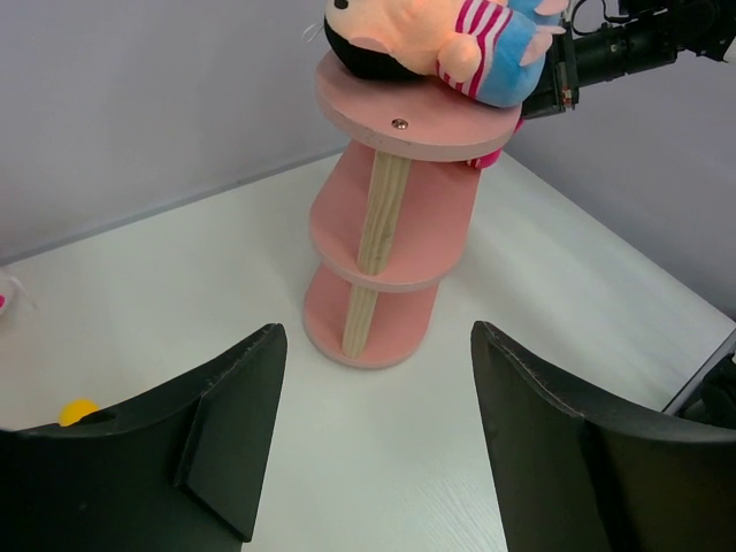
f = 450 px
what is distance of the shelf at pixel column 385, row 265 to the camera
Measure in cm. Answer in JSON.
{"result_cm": 45.8}

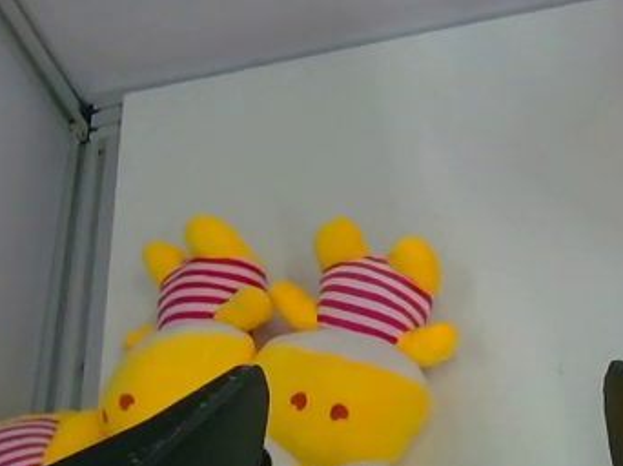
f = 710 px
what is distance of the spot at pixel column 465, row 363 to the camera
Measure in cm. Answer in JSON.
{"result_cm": 51.8}

